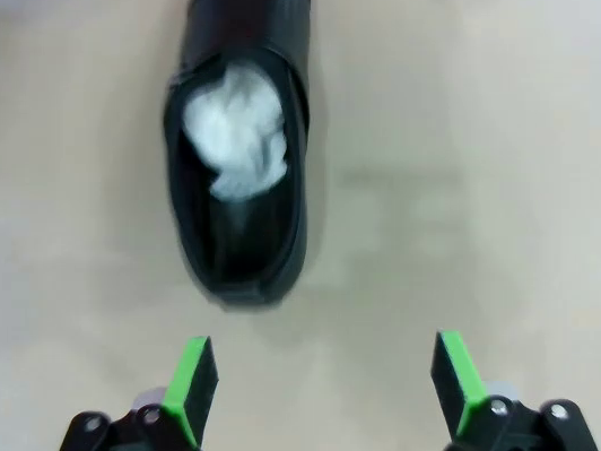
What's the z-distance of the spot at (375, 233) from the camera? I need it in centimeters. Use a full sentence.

The spot at (375, 233) has a depth from the camera of 27.4 centimeters.

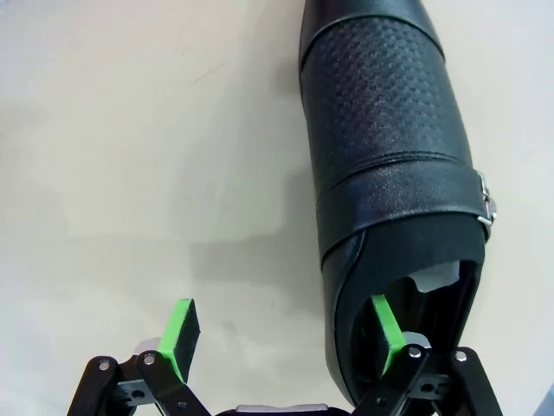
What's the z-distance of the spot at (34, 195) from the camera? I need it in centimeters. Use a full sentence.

The spot at (34, 195) has a depth from the camera of 18.9 centimeters.

